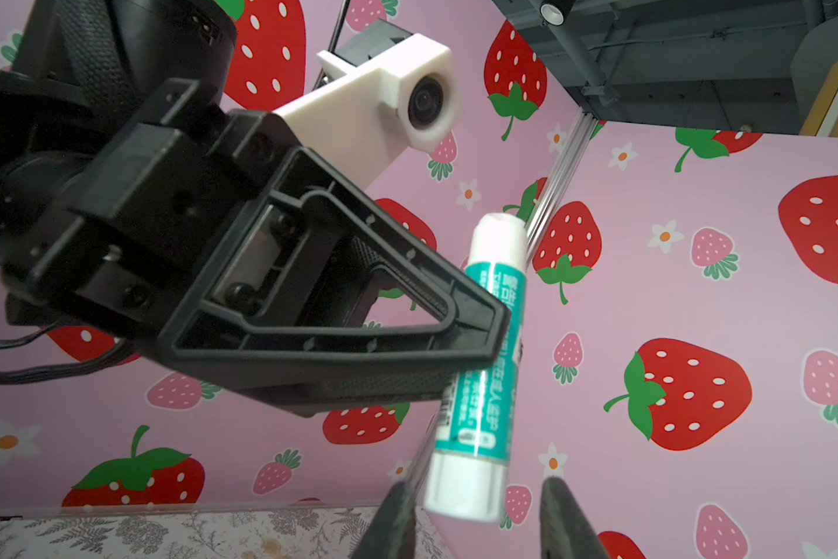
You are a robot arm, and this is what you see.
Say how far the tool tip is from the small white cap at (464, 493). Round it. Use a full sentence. The small white cap at (464, 493) sits 1 cm from the gripper's fingertips.
